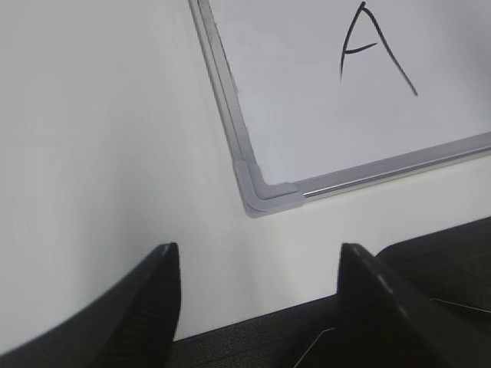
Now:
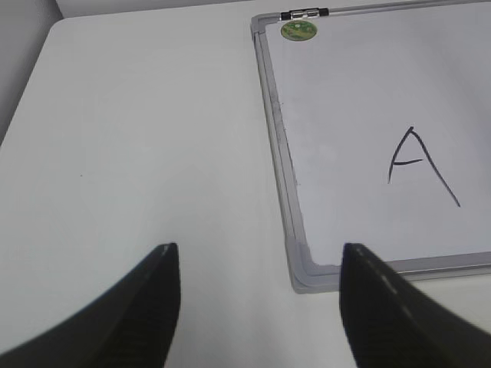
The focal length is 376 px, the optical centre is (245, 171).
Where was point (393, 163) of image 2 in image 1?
[344, 52]
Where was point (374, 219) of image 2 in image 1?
[326, 124]
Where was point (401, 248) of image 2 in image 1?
[356, 153]
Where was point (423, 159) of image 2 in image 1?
[378, 42]
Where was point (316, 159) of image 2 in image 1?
[257, 57]
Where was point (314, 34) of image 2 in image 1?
out of view
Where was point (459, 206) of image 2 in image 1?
[416, 96]
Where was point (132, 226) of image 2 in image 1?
[49, 170]
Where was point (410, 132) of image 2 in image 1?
[362, 9]
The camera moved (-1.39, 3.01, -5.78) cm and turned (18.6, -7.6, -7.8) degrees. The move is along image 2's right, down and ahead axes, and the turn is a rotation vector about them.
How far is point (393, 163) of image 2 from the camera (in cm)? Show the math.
Same point in image 1: (344, 52)
Lens distortion: small
Corrected for the turn = (344, 52) rotated by (-18.6, 7.6, 7.8) degrees = (402, 193)
Disparity in y = 193 - 163 = 30 px
Pixels from centre = 193 - 171 = 22 px
Depth = (focal length × move down - pixels from centre × move ahead) / disparity = (376 × 3.01 - 22 × (-5.78)) / 30 = (1131.76 - (-127.16)) / 30 = 1258.92 / 30 = 42.0 cm
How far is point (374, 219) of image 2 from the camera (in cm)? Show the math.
Same point in image 1: (326, 124)
Lens distortion: small
Corrected for the turn = (326, 124) rotated by (-18.6, 7.6, 7.8) degrees = (380, 264)
Disparity in y = 264 - 219 = 45 px
Pixels from centre = 264 - 171 = 93 px
Depth = (focal length × move down - pixels from centre × move ahead) / disparity = (376 × 3.01 - 93 × (-5.78)) / 45 = (1131.76 - (-537.54)) / 45 = 1669.3 / 45 = 37.1 cm
